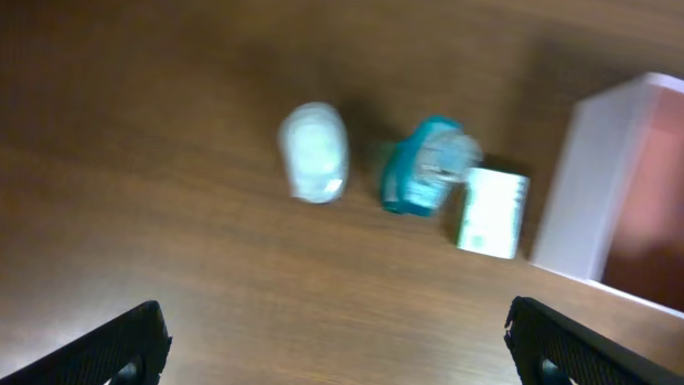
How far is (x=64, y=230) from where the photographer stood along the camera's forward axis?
1.255 feet

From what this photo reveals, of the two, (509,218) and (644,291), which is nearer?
(509,218)

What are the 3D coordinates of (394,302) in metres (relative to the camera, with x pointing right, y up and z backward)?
(0.056, -0.118, -0.382)

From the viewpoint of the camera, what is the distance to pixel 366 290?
0.382m

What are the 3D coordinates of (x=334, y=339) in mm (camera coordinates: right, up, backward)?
(-8, -156, -379)

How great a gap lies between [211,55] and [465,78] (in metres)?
0.281

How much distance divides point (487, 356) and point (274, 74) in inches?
15.06

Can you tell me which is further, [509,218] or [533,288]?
[533,288]

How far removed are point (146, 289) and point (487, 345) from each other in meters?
0.369

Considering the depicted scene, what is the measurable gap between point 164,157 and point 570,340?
1.316ft

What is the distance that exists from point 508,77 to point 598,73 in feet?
0.340

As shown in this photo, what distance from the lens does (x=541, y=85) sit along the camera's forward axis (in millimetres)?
395

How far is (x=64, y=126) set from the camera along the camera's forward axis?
38.8 centimetres

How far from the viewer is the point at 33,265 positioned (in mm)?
380

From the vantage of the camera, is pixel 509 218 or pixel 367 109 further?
pixel 367 109

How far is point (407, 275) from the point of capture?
38.3 centimetres

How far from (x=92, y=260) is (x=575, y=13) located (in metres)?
0.599

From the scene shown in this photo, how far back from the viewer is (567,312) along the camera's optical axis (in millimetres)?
383

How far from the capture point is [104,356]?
2.79 inches

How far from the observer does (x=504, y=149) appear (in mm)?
391

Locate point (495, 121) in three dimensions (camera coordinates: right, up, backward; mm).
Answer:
(170, 78, -392)
